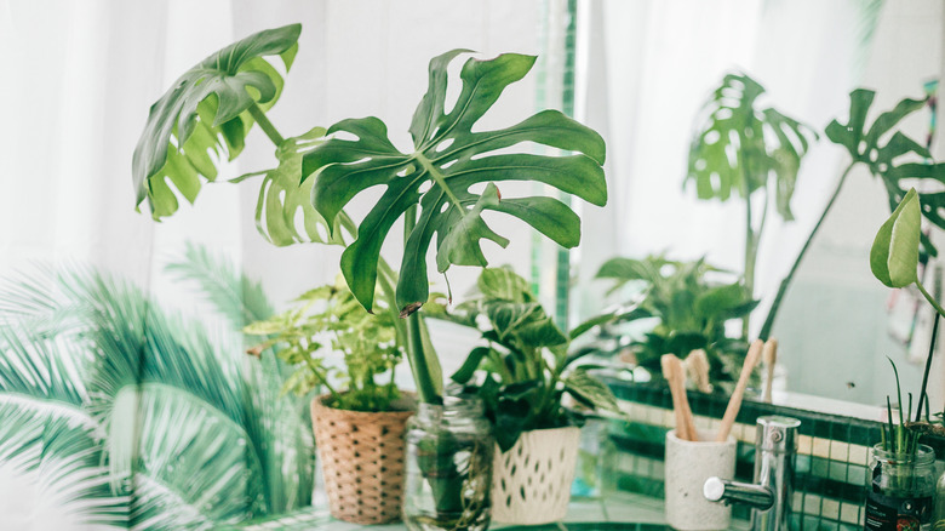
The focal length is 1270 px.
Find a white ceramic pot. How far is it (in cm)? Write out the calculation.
Position in the image: (536, 477)
Edges: (504, 523), (568, 427)
Span in the image = √((568 - 504)² + (523 - 427)²) = 115 px
Actual span ≈ 12.6 cm
Depth = focal length · actual span / span in the image = 1270 · 12.6 / 115 = 139.1 cm
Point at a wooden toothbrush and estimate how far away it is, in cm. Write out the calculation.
Position in the image: (739, 390)
Edges: (720, 441), (759, 340)
Span in the image = √((759 - 720)² + (441 - 340)²) = 108 px
Actual span ≈ 11.7 cm
Depth = focal length · actual span / span in the image = 1270 · 11.7 / 108 = 137.6 cm
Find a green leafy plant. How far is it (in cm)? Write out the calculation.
Position in the image: (366, 163)
Edges: (148, 123), (577, 228)
Span in the image = √((577 - 148)² + (228 - 123)²) = 442 px
Actual span ≈ 42.5 cm
Depth = focal length · actual span / span in the image = 1270 · 42.5 / 442 = 122.1 cm
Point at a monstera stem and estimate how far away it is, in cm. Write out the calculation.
Position in the image: (387, 283)
Edges: (253, 103), (440, 401)
Span in the image = √((440 - 253)² + (401 - 103)²) = 352 px
Actual span ≈ 36.9 cm
Depth = focal length · actual span / span in the image = 1270 · 36.9 / 352 = 133.1 cm
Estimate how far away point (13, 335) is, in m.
1.365
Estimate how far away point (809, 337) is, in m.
1.393
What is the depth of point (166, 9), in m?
1.445
